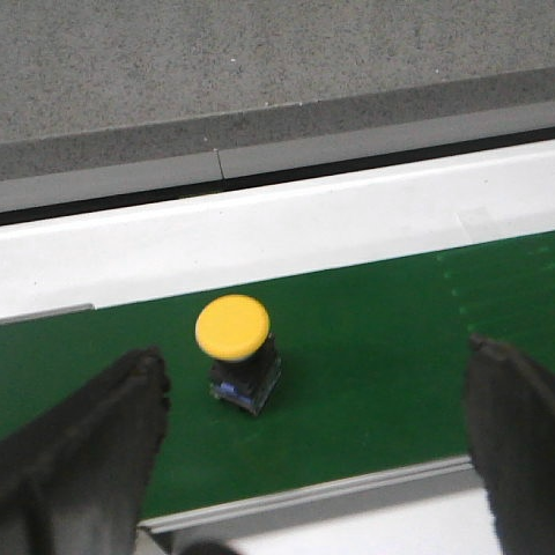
Q: Does the yellow button located at (x=234, y=324) surpass 0.9 in in width?
[a] No
[b] Yes
A: [b] Yes
